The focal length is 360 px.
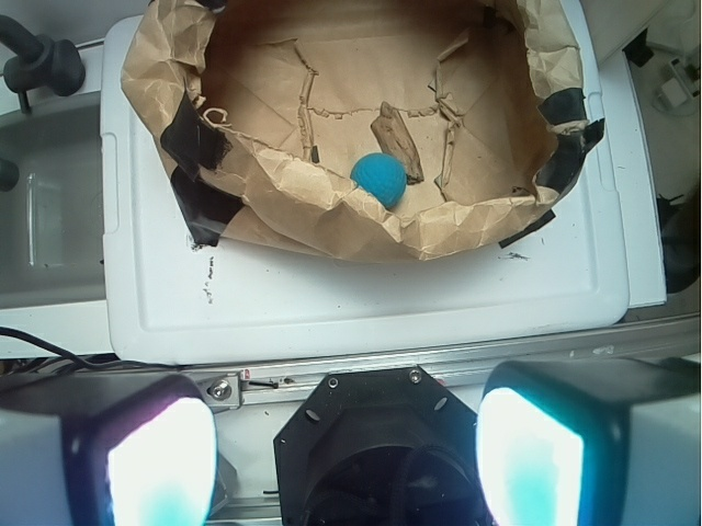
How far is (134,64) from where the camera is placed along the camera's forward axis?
0.621 ft

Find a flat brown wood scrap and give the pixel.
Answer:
(395, 143)

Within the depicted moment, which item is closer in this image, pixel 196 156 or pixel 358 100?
pixel 196 156

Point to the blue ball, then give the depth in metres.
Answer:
(378, 178), 0.254 metres

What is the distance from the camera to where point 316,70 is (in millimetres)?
294

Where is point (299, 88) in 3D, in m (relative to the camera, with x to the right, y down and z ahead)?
(-0.027, -0.148, 0.293)

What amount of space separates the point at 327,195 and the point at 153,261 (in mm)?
175

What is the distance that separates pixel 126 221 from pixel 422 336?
9.80 inches

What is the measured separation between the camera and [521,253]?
0.931 feet

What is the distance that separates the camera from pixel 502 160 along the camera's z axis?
11.15 inches

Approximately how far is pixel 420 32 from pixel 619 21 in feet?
0.520

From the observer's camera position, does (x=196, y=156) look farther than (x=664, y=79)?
No

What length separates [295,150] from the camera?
0.948ft

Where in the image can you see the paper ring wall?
[362, 225]

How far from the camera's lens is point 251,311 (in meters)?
0.279

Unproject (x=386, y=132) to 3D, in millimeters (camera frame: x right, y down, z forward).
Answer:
(43, -109, 288)

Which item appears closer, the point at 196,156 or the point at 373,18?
the point at 196,156

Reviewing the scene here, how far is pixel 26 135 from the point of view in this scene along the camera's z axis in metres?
0.285

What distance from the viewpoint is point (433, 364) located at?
279mm

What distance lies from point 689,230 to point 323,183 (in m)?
0.338
